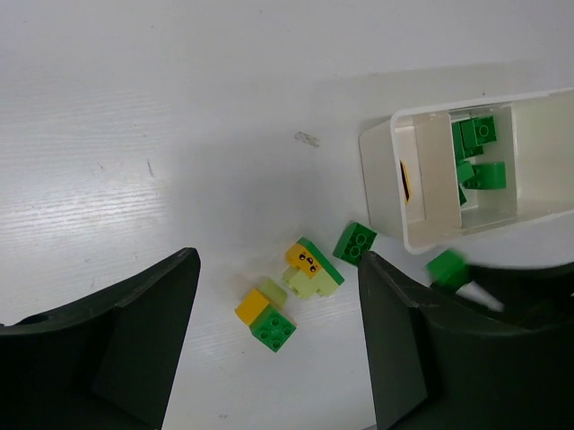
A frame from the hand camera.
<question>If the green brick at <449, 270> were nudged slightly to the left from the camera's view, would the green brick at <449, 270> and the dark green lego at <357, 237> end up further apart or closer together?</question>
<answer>closer together</answer>
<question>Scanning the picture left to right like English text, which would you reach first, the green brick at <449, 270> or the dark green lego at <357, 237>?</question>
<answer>the dark green lego</answer>
